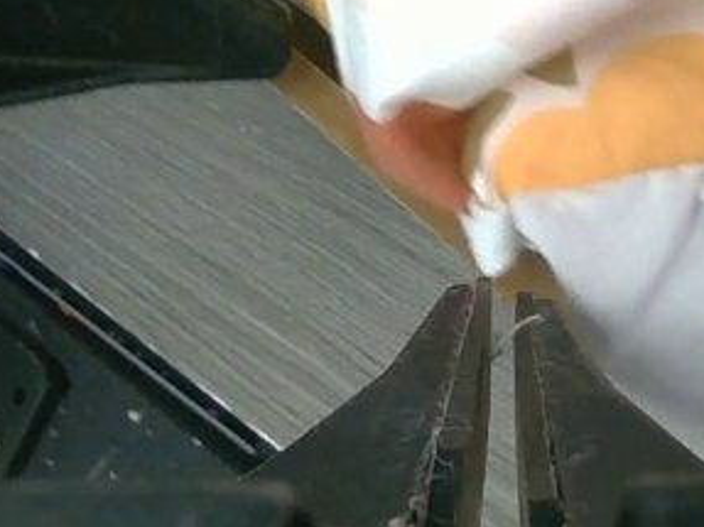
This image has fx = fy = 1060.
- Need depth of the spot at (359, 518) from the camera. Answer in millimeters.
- Roughly 74 mm.
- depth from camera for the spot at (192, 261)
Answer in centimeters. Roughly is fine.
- 38 cm from the camera.
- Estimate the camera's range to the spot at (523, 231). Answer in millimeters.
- Close to 152 mm.
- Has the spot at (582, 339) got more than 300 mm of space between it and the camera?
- no
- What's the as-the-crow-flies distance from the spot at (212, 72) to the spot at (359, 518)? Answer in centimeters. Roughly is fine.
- About 14 cm apart.
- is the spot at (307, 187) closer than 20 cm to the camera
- no
